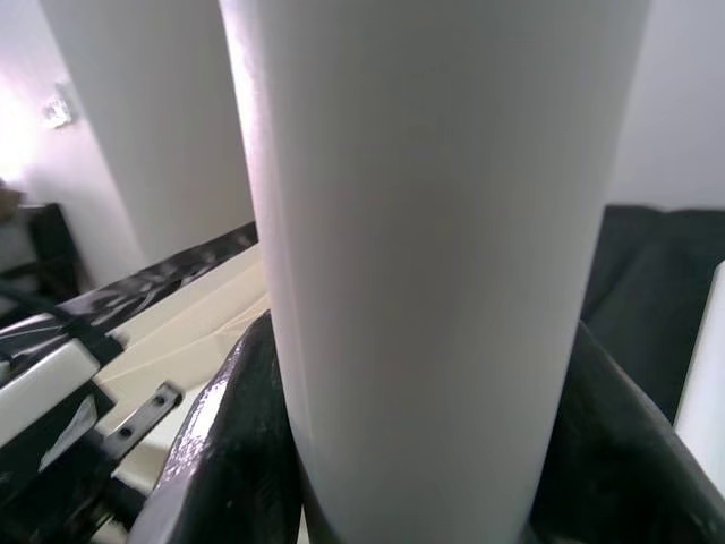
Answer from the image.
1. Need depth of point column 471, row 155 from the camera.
5.0 centimetres
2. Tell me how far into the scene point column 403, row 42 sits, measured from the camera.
4.7 centimetres
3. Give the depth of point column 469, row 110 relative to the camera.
4.9 centimetres
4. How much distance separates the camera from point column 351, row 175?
5.2 centimetres
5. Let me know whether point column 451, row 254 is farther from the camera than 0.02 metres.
Yes
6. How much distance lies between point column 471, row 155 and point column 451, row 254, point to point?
1.2 centimetres
